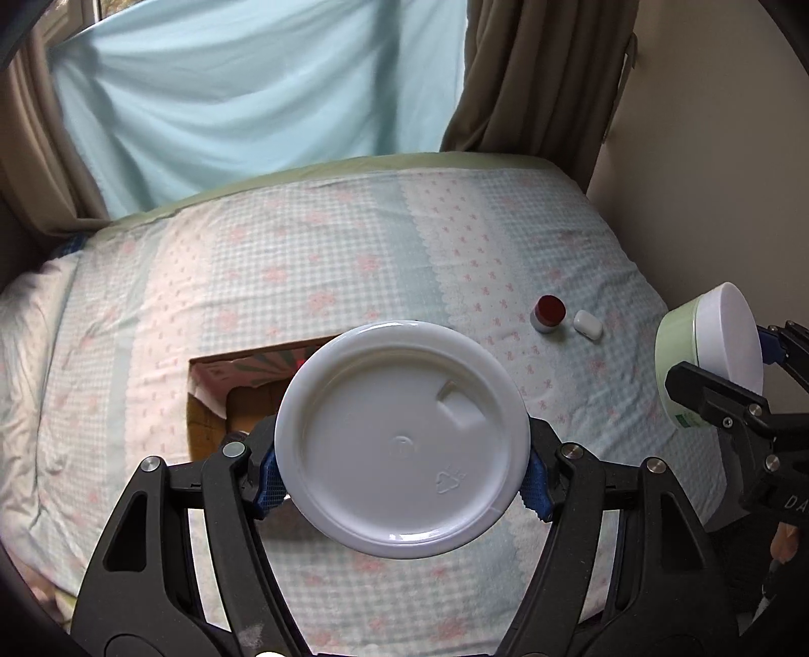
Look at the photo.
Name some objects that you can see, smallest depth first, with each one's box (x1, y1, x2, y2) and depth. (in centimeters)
cardboard box: [187, 336, 336, 460]; 40.6 cm
small bottle red cap: [533, 295, 566, 327]; 47.6 cm

